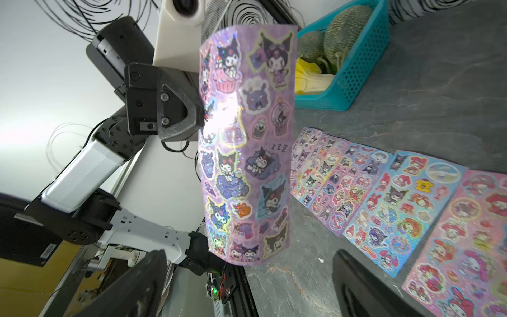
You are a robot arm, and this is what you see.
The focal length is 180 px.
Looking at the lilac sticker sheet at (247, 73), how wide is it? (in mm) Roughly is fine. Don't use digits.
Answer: Sixty-nine millimetres
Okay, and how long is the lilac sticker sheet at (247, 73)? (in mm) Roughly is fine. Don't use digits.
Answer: One hundred fifty-six millimetres
